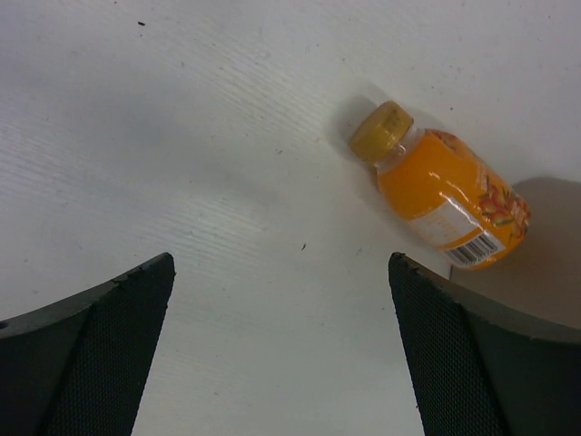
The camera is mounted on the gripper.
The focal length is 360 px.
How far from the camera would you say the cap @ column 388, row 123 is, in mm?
Looks like 210 mm.

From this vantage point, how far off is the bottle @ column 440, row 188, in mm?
Estimated at 208 mm.

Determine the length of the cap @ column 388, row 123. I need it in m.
0.039 m.

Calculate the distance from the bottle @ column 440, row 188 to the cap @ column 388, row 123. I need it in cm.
Roughly 5.0 cm in a straight line.

